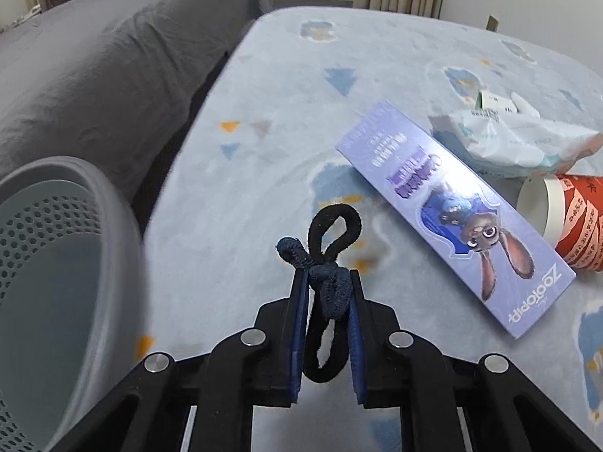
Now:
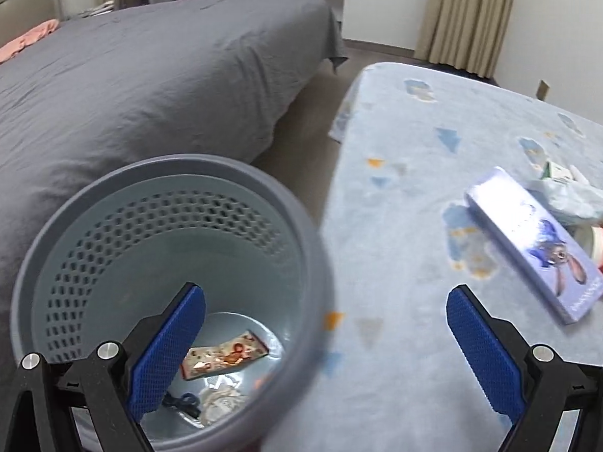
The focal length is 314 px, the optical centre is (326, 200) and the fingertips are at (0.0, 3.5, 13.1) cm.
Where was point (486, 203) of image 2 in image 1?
[364, 156]
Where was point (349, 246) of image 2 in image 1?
[172, 245]
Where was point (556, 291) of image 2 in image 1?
[483, 292]
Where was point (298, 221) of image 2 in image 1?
[104, 222]
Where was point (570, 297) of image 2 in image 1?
[507, 301]
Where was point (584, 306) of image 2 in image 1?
[532, 314]
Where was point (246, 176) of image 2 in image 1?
[78, 174]
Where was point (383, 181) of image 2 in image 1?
[234, 148]
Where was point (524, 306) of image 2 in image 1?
[435, 311]
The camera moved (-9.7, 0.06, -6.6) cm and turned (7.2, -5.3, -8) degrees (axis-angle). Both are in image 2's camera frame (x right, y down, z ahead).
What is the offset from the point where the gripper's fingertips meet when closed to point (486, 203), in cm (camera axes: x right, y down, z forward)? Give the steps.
In image 1: (364, 156)
Lens distortion: too large to triangulate
Depth ≈ 24.3 cm
Right of the camera ≈ 13.6 cm
Down from the camera ≈ 0.3 cm
Offset = (right, down, depth) - fingertips = (13.6, 0.3, 24.3) - (0.0, 3.5, 13.1) = (13.6, -3.2, 11.2) cm
Between the fingers? no
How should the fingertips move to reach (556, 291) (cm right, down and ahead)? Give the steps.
In image 1: (483, 292)
Lens distortion: too large to triangulate
Depth ≈ 18.4 cm
Right of the camera ≈ 17.5 cm
Down from the camera ≈ 7.0 cm
Offset = (right, down, depth) - fingertips = (17.5, 7.0, 18.4) - (0.0, 3.5, 13.1) = (17.5, 3.5, 5.3) cm
Between the fingers? no
